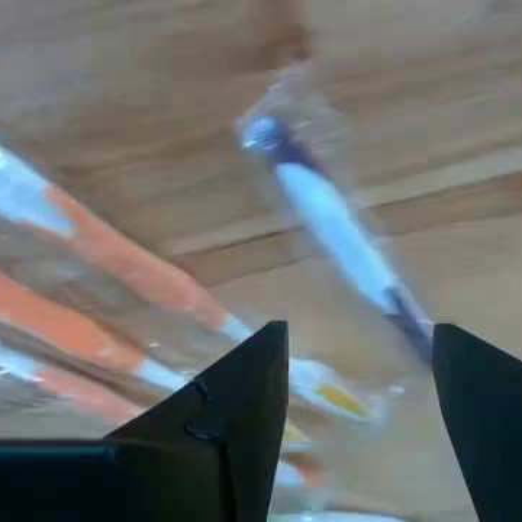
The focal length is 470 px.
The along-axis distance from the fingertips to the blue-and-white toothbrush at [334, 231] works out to 3.9 cm.
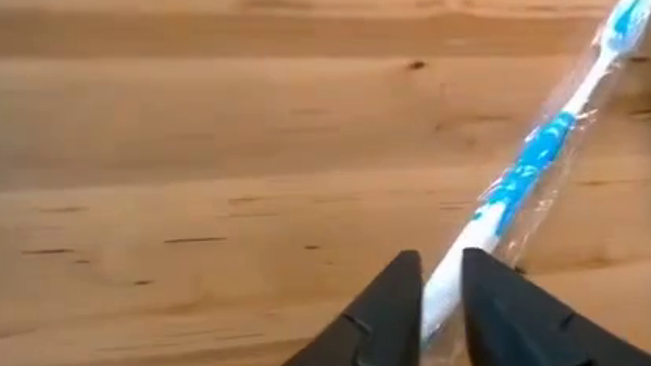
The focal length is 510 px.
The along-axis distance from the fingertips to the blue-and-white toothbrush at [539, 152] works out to 10.7 cm.
